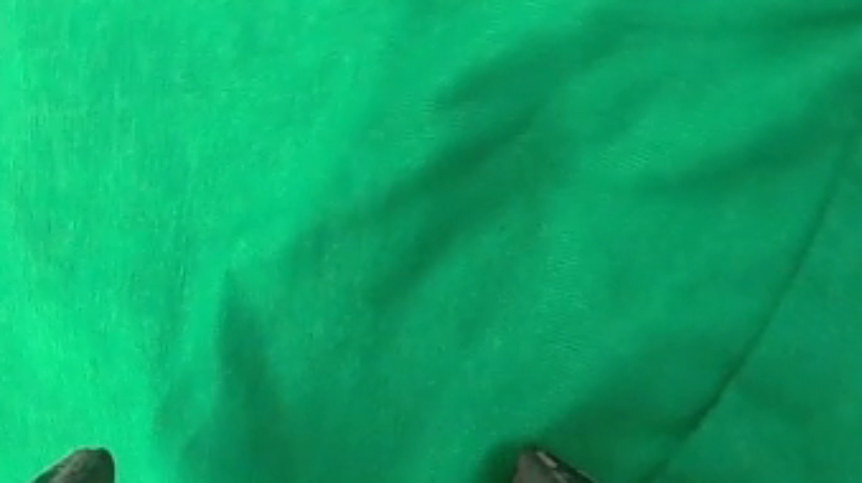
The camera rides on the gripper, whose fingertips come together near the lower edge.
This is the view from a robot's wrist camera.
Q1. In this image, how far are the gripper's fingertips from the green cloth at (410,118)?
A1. The green cloth at (410,118) sits 5 cm from the gripper's fingertips.

